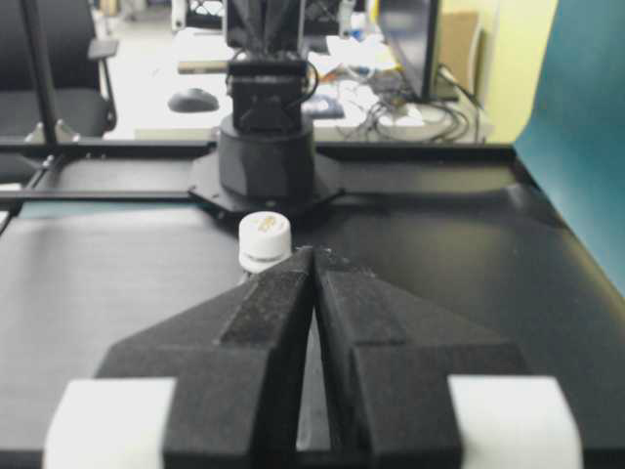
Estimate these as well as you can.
Question: need distance the spot at (46,239) to the spot at (613,371)
a: 756mm b: 1306mm c: 437mm
Answer: c

Question: How far off is the spot at (480,237) from the spot at (233,177)?
a: 117mm b: 220mm
Answer: b

Question: Please tell me the depth of the spot at (616,335) as seen from the camera.
a: 940mm b: 203mm c: 437mm d: 2020mm
Answer: c

